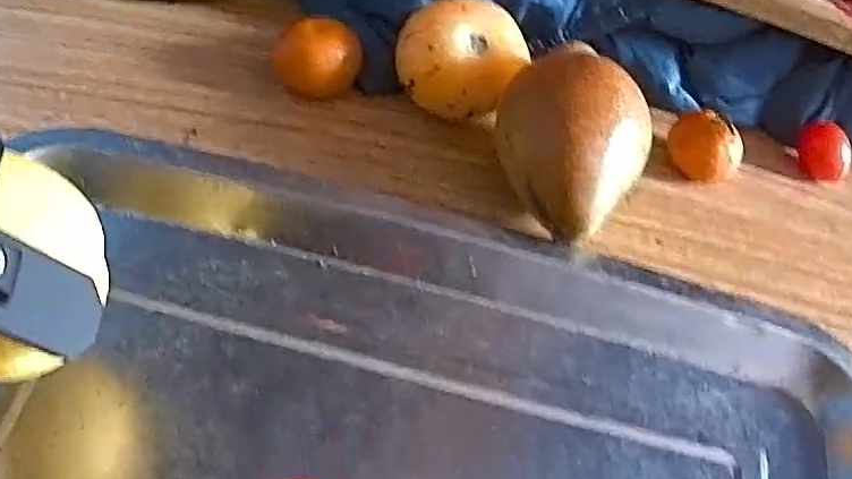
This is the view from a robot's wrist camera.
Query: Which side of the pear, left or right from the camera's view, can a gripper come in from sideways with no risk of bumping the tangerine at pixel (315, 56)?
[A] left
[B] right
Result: B
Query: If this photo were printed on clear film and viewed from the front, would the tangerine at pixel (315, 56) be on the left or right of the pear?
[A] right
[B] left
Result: B
